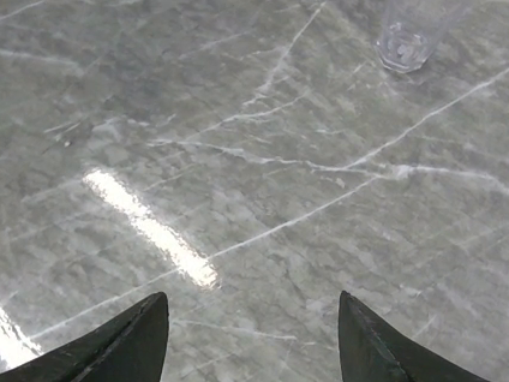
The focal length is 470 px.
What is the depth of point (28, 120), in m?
0.398
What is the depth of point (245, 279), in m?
0.368
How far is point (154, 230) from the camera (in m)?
0.376
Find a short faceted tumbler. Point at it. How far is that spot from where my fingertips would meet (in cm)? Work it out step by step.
Where the fingertips would meet: pixel (250, 306), depth ≈ 14.9 cm
Short faceted tumbler: pixel (427, 0), depth ≈ 45.4 cm
Ahead = object depth - fingertip depth = 45.4 - 14.9 = 30.5 cm
Right of the fingertips ≈ 16.1 cm
Down from the fingertips ≈ -25.7 cm
Straight-line distance = √(ahead² + right² + down²) = √(30.5² + 16.1² + (-25.7)²) = 43.0 cm
